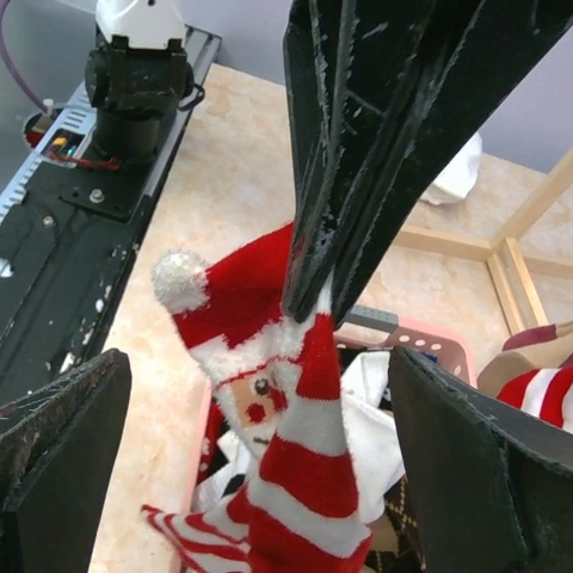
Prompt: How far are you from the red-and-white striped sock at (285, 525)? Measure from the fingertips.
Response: Approximately 4.4 cm.

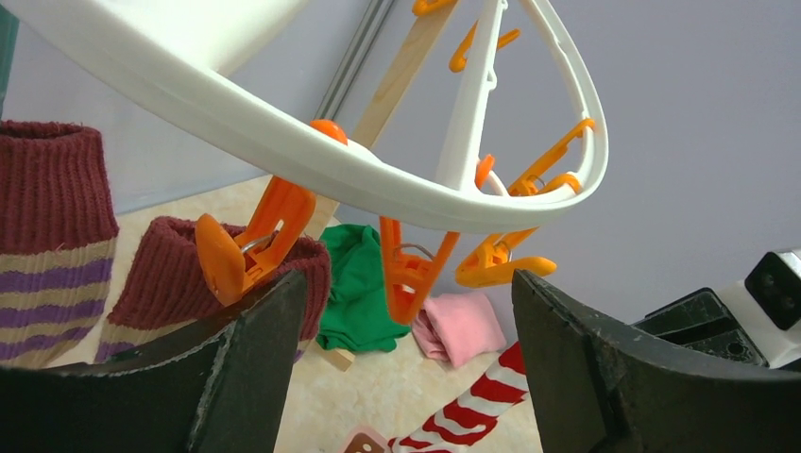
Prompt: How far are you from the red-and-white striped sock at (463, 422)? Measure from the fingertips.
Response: Approximately 18.4 cm.

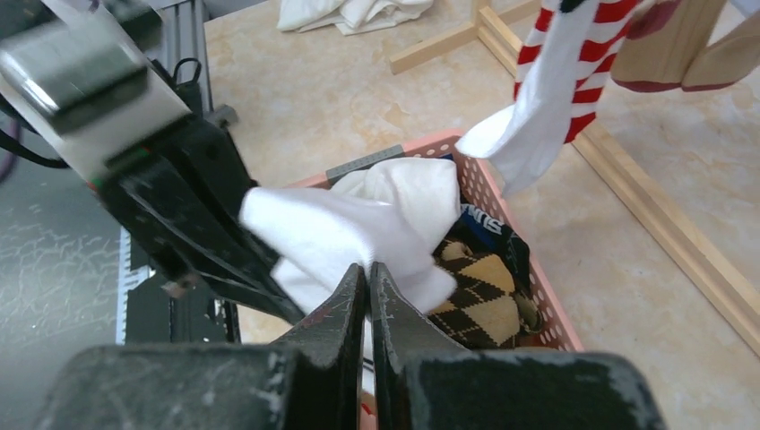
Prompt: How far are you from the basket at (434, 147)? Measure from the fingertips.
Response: Approximately 26.0 cm.

